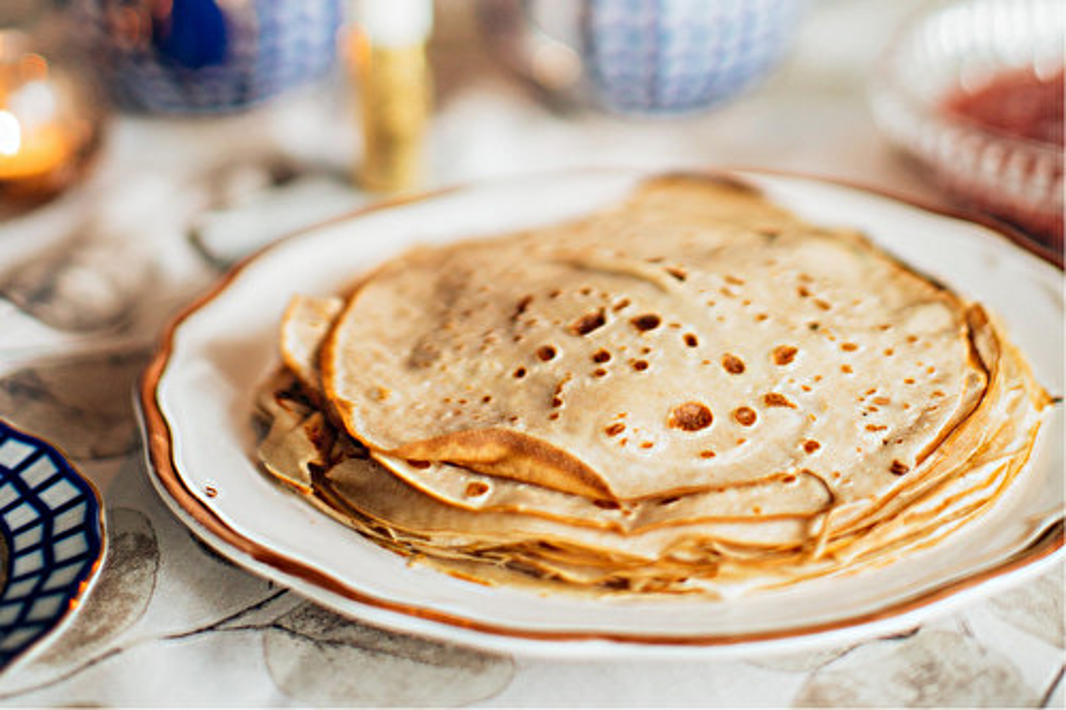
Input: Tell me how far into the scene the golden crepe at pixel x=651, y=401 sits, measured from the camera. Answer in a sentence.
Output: The depth is 15.4 inches.
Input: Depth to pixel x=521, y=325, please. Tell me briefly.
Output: Around 16.8 inches.
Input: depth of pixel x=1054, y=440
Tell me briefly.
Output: Around 15.6 inches.
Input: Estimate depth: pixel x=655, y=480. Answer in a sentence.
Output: The depth is 14.6 inches.
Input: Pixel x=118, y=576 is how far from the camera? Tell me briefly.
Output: 15.2 inches from the camera.
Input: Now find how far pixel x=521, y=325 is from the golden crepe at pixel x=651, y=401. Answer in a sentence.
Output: The distance is about 2.2 inches.
